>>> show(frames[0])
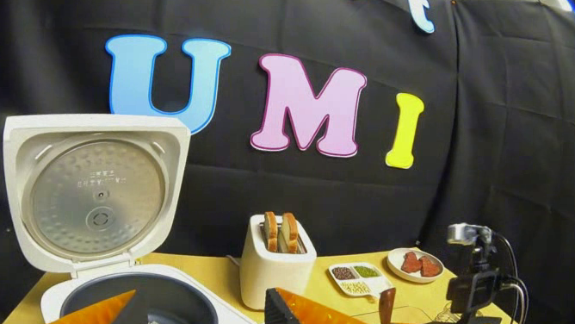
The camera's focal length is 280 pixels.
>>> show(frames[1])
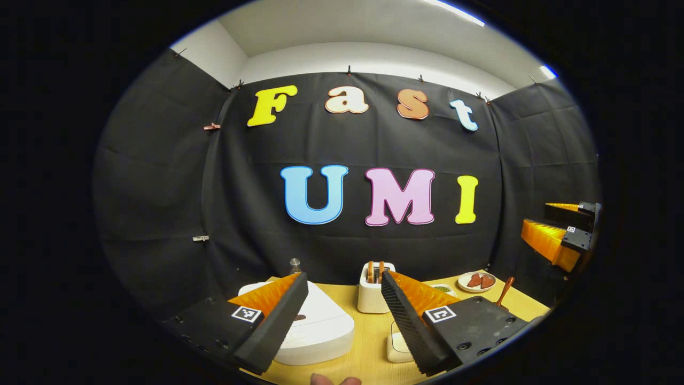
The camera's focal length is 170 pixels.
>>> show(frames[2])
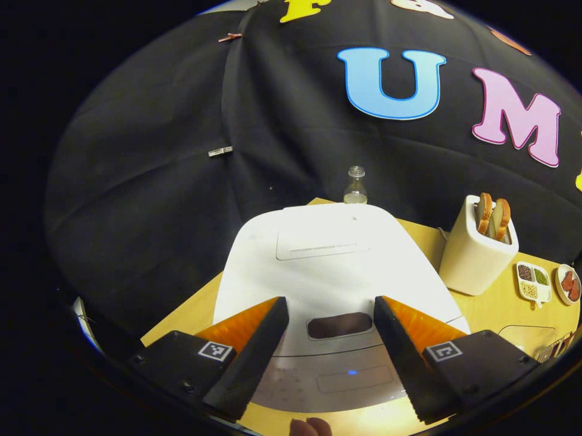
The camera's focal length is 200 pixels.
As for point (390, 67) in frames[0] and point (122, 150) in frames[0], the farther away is point (390, 67) in frames[0].
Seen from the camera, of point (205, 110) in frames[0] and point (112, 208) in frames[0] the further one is point (205, 110) in frames[0].
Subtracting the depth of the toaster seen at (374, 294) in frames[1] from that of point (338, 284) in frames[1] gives 30.1cm.
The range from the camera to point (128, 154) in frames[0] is 29.5cm.
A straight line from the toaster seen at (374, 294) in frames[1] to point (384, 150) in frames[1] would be 71.8cm long.
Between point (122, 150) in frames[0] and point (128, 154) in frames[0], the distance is 1.2cm.
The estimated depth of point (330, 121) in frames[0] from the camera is 83.0cm.
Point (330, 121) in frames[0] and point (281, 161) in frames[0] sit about 20.5cm from each other.
